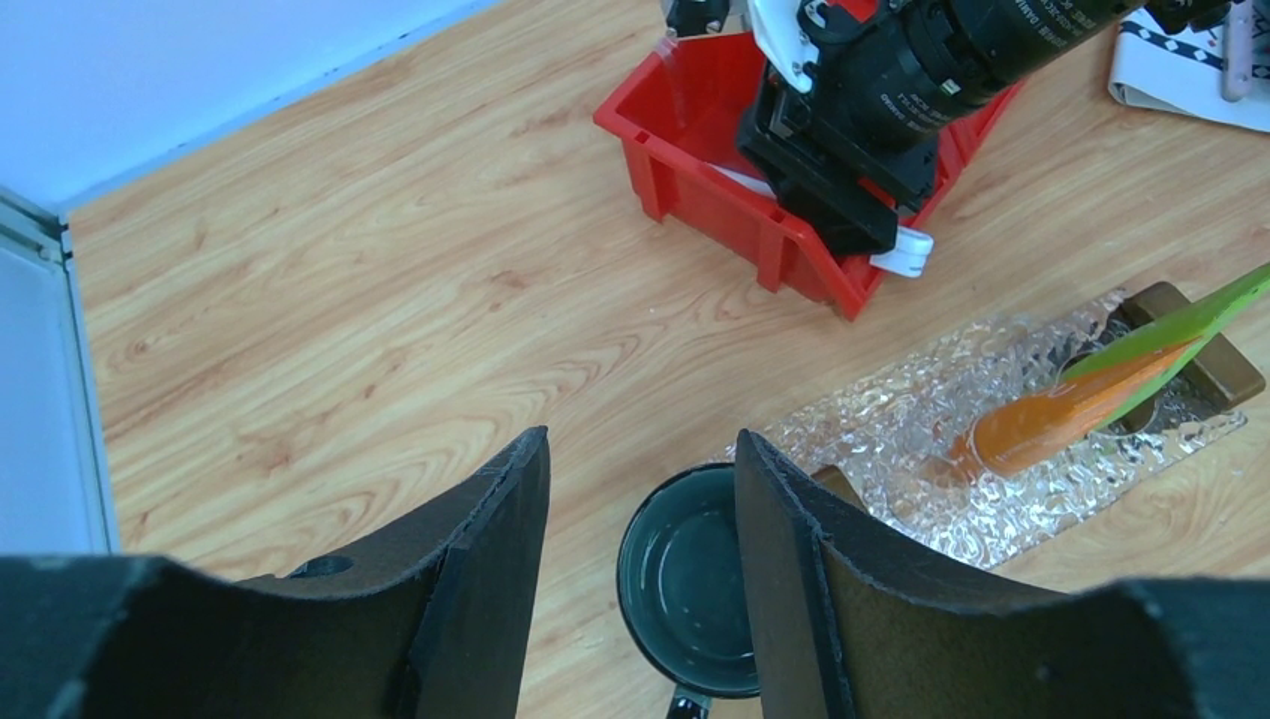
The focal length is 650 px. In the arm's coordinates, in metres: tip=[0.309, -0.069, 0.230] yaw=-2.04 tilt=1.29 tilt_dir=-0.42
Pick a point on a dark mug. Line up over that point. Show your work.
Dark mug: pixel (680, 590)
Spot straight below the gripper: (708, 551)
Error right in the image ≈ -0.015 m
Error up in the image ≈ -0.020 m
Image right, in the arm's axes = (cos(yaw), sin(yaw)) = (cos(-2.04), sin(-2.04)) = (-0.452, -0.892)
Image up, in the arm's axes = (-sin(yaw), cos(yaw)) = (0.892, -0.452)
Move = error right * image right + error up * image up = -0.015 * (-0.452, -0.892) + (-0.020) * (0.892, -0.452) = (-0.011, 0.022) m
New position = tip + move = (0.309, -0.069) + (-0.011, 0.022) = (0.298, -0.047) m
Distance to move = sqrt((-0.011)^2 + 0.022^2) = 0.025 m
Lined up before moving (within 0.02 m)? 0.025 >= 0.02, so no
